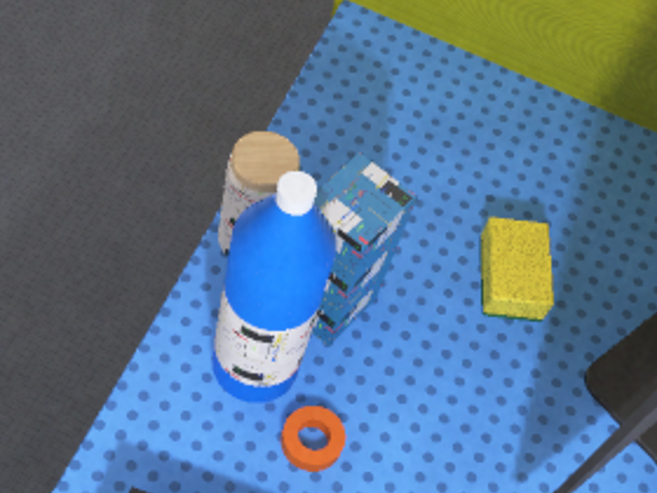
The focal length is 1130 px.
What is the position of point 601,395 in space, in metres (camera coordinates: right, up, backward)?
(0.281, -0.154, -1.162)

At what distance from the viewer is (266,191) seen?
42.17 inches

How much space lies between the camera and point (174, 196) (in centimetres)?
207.9

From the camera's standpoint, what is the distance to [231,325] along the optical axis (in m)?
1.002

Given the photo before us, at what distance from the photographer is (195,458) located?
1065 mm

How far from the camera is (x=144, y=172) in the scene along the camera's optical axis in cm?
209.5

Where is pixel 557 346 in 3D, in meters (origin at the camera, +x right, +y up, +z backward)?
(0.241, -0.106, -1.197)

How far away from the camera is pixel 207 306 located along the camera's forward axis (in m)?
1.154

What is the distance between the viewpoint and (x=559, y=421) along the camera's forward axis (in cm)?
115.0

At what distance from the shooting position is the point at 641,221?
1.302 m

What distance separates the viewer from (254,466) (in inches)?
42.17
